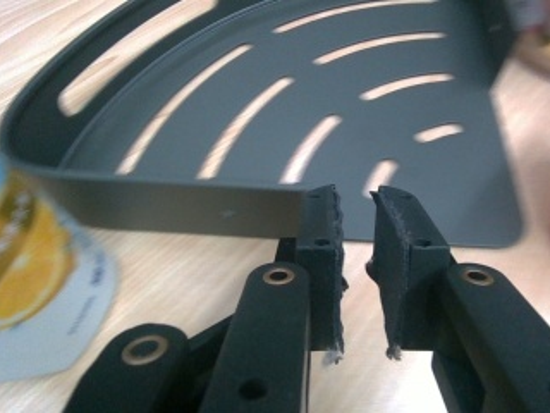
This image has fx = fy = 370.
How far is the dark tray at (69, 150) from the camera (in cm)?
17.2
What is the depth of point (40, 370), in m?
0.13
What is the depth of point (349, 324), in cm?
14.8
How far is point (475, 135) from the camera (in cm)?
19.8
